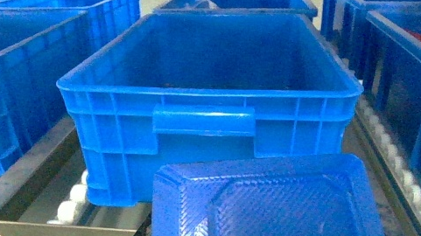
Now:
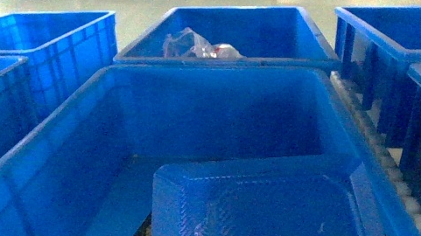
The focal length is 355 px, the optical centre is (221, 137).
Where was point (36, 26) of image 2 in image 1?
[73, 0]
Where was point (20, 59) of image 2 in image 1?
[82, 11]
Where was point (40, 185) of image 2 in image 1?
[121, 71]
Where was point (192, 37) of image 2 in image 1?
[207, 3]
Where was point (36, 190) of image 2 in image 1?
[120, 73]
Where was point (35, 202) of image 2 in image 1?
[119, 79]
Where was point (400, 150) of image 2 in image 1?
[365, 81]
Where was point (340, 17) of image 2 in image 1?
out of view
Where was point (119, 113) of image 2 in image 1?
[157, 48]
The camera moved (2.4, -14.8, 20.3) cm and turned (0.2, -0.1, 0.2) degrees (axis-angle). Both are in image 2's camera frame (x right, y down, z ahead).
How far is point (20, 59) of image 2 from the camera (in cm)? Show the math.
Match in image 1: (82, 11)
Lens distortion: small
Without the rotation = (82, 11) rotated by (-0.2, 0.1, -0.2) degrees = (82, 13)
Parallax in x = 82 - 20 = 62 px
Pixels from centre = 82 - 221 = -139 px
Depth = (focal length * move right - pixels from centre * move ahead) / parallax = (355 * 2.4 - (-139) * 20.3) / 62 = (852 - (-2821.7)) / 62 = 3673.7 / 62 = 59.3 cm
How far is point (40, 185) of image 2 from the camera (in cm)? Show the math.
Match in image 1: (121, 71)
Lens distortion: small
Without the rotation = (121, 71) rotated by (-0.2, 0.1, -0.2) degrees = (122, 73)
Parallax in y = 73 - 185 = -112 px
Pixels from centre = 73 - 137 = -64 px
Depth = (focal length * move down - pixels from centre * move ahead) / parallax = (355 * (-14.8) - (-64) * 20.3) / (-112) = (-5254 - (-1299.2)) / (-112) = -3954.8 / (-112) = 35.3 cm
